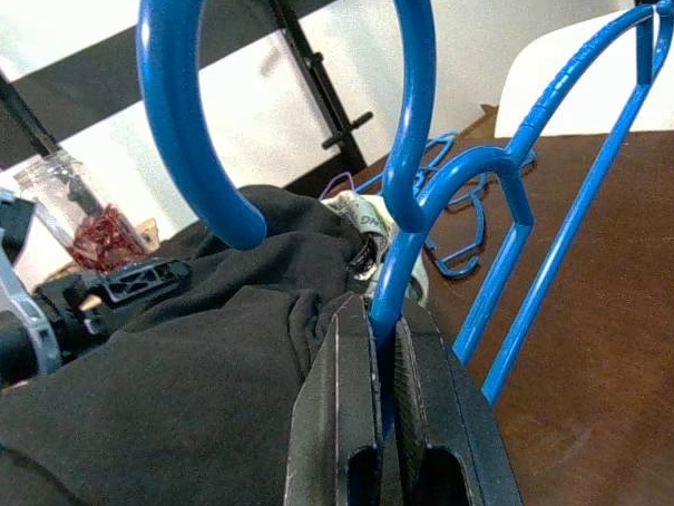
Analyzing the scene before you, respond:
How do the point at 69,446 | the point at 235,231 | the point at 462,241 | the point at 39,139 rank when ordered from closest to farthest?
the point at 235,231 → the point at 69,446 → the point at 462,241 → the point at 39,139

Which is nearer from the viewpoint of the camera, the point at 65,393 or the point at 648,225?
the point at 65,393

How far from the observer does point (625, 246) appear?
31.4 cm

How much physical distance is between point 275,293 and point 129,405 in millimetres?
89

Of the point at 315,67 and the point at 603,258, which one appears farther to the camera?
the point at 315,67

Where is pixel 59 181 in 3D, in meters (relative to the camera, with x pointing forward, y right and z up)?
(0.691, -0.425, 0.110)

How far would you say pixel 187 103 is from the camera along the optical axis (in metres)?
0.07

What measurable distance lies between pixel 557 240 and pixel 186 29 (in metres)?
0.15

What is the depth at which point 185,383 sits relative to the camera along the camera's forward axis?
18.9 cm

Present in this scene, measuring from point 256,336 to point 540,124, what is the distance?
0.487ft

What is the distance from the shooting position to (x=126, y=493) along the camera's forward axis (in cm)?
16.5

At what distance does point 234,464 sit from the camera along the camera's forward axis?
17.5 centimetres

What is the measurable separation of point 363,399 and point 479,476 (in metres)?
0.02

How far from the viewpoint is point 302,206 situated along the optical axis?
37.1 centimetres

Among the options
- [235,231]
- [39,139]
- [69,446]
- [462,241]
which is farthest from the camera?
[39,139]

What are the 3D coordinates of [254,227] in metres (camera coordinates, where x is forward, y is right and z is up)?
(0.083, -0.015, 0.005)

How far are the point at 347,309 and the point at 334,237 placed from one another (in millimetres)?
256

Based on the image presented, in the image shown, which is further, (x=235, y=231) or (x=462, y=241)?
(x=462, y=241)

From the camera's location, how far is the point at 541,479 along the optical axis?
22.1 cm

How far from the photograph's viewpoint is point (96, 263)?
0.70 m

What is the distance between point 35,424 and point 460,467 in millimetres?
182

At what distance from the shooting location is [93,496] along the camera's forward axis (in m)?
0.16

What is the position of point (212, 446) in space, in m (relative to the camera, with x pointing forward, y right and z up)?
(0.177, -0.049, -0.075)
